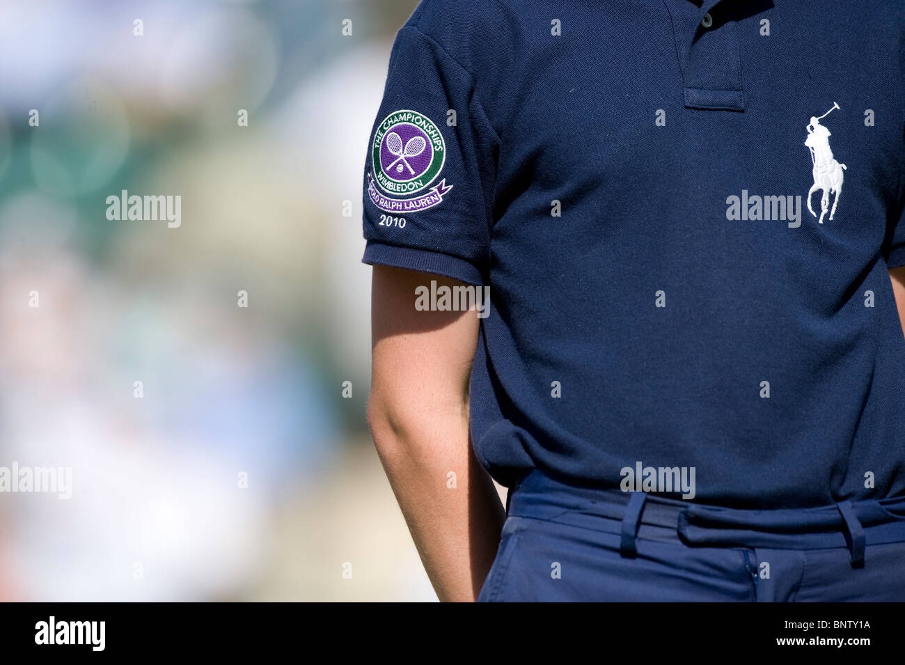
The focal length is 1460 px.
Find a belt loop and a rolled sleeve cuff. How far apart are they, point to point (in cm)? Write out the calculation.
Belt loop: pixel (632, 523), depth ≈ 128.1 cm
Rolled sleeve cuff: pixel (422, 262), depth ≈ 140.3 cm
Difference across the image ≈ 29.9 cm
Depth difference = 140.3 - 128.1 = 12.2 cm
Straight-line distance = √(difference across the image² + depth difference²) = √(29.9² + 12.2²) = 32.3 cm
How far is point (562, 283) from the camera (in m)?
1.352
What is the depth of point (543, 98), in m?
1.355
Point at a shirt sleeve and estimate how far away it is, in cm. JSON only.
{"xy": [429, 168], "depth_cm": 141.4}
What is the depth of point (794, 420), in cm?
131.5
